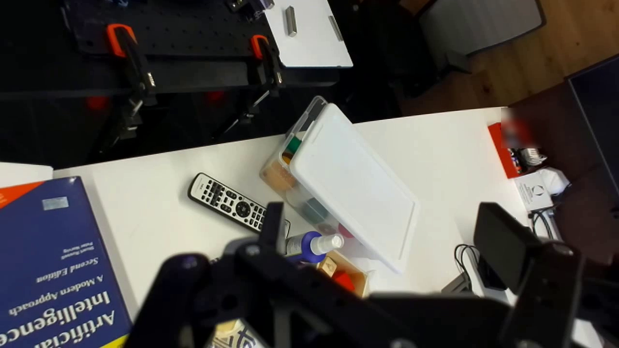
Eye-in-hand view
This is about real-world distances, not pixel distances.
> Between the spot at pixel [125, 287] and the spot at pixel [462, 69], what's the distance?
That's roughly 181.4 centimeters.
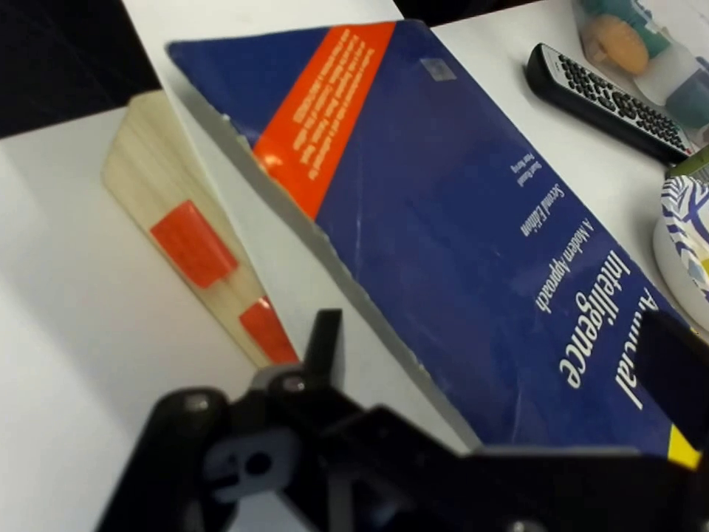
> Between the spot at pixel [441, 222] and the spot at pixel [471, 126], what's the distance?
That's roughly 7.2 centimeters.
